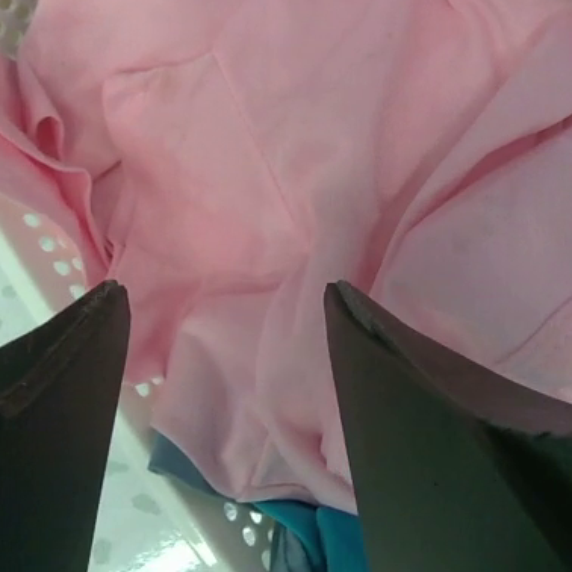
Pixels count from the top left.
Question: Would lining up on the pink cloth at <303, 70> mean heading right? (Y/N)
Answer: Y.

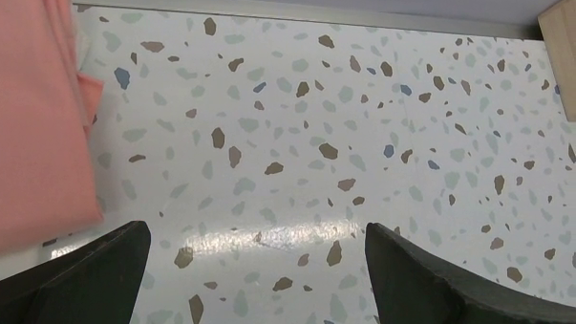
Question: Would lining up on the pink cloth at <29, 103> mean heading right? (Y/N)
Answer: N.

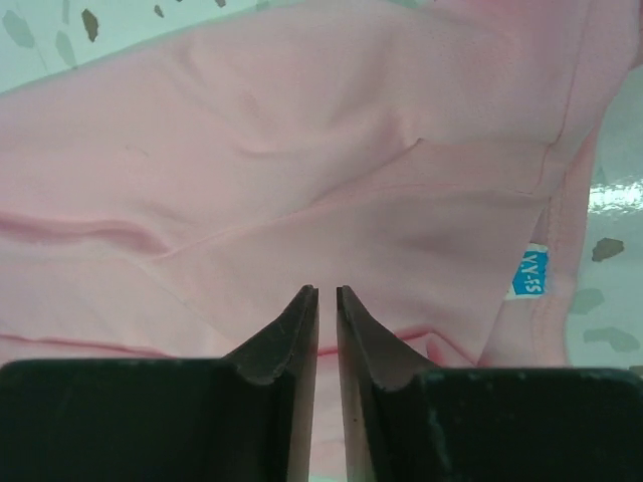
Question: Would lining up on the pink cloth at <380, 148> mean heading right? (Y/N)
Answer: Y.

